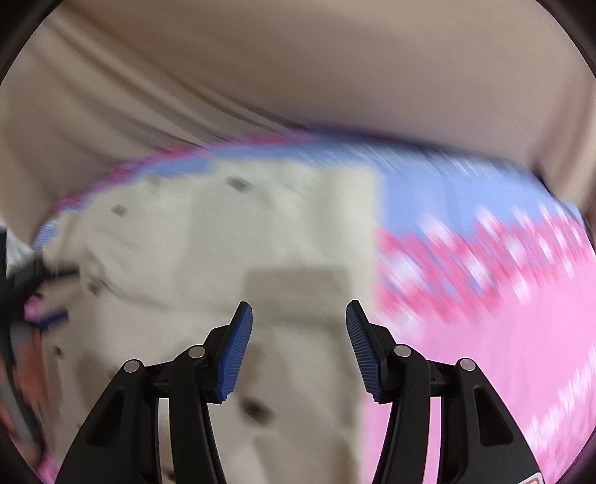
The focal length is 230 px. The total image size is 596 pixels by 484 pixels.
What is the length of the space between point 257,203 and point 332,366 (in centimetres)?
17.1

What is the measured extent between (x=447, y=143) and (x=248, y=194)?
13.02 inches

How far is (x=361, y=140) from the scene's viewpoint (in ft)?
1.035

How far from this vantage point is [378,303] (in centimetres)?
17.8

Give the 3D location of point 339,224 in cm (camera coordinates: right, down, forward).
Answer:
(4.0, -2.5, 21.4)

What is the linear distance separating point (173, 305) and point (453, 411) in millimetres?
214

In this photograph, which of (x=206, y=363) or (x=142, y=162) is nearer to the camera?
(x=206, y=363)

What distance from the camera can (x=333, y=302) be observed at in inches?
6.91

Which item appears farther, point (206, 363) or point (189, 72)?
point (189, 72)

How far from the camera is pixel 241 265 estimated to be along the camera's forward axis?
201 millimetres

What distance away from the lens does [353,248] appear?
0.200m

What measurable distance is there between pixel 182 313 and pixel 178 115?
0.341 m

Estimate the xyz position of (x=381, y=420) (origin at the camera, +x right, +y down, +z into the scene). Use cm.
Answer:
(6.4, 12.9, 13.2)

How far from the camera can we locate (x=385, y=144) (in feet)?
0.995

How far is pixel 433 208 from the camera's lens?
0.236 meters

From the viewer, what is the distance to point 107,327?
17.4 centimetres

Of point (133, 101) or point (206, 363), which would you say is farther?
point (133, 101)
